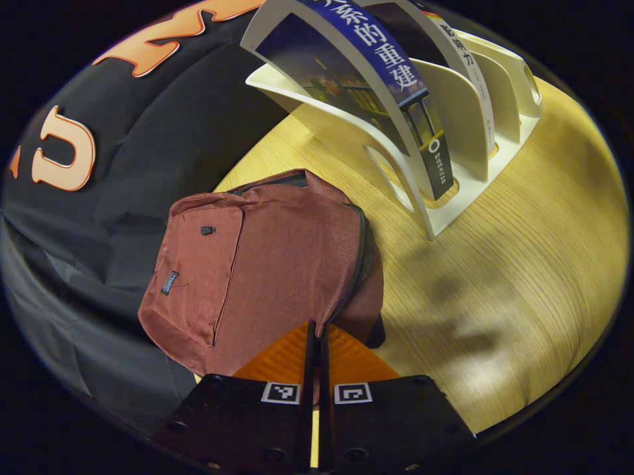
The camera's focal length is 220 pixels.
1. I want to know how far point (246, 237) is from the camera. Measure in inches. Digits only.
9.7
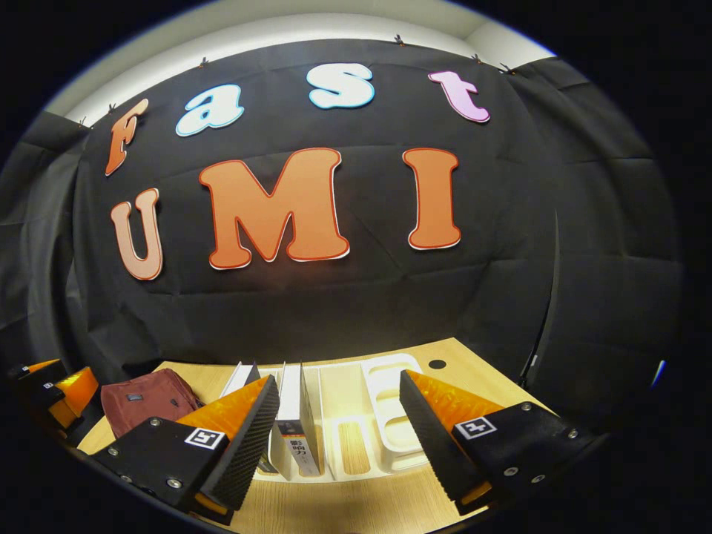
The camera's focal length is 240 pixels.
2. I want to know how far point (188, 244) is from the camera. Measure in inches. Digits only.
19.6
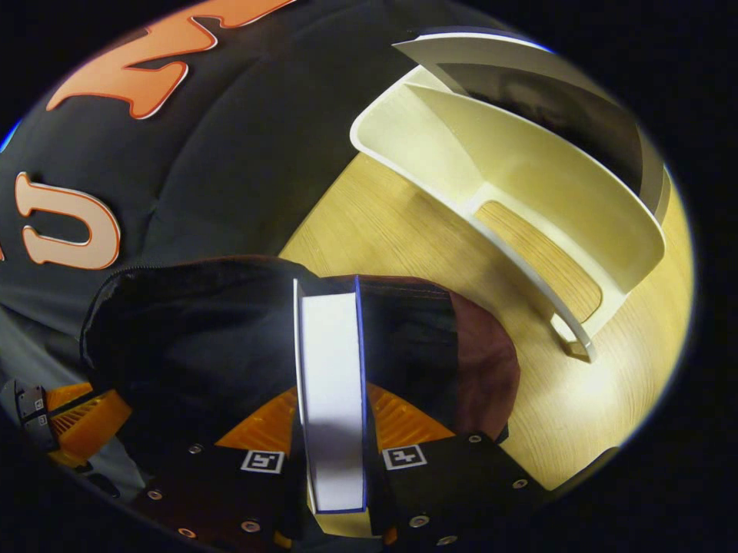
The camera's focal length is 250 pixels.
3. I want to know how far point (329, 377) is from the camera. Measure in inches. Digits only.
4.4
